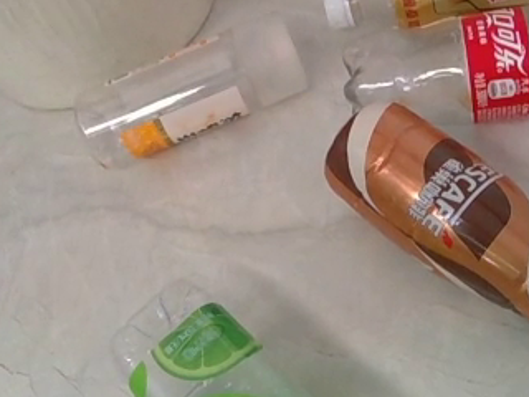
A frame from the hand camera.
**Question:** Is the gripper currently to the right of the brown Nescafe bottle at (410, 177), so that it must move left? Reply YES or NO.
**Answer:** NO

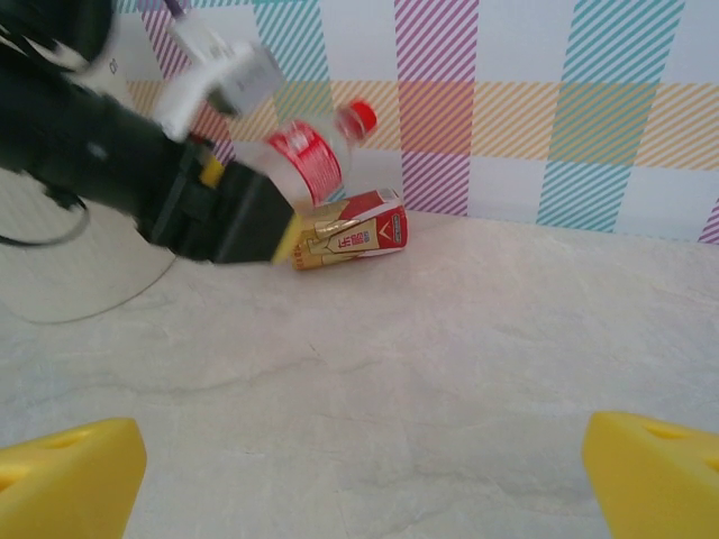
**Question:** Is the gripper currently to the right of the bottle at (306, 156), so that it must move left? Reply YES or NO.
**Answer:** YES

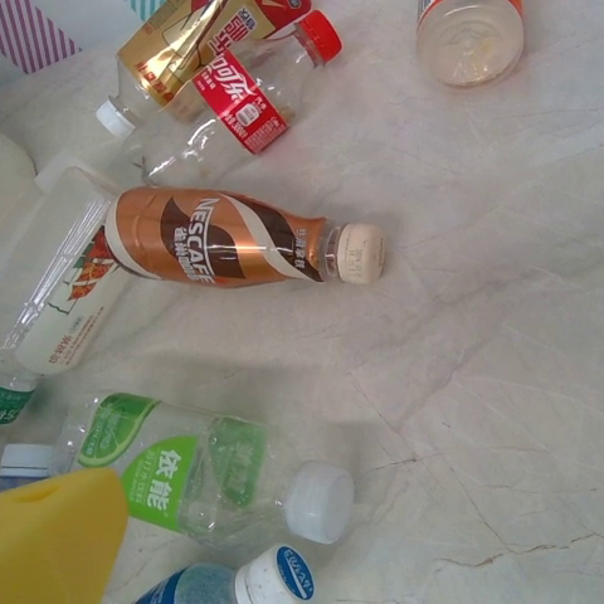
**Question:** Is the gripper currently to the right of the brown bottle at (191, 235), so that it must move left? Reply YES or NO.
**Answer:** YES

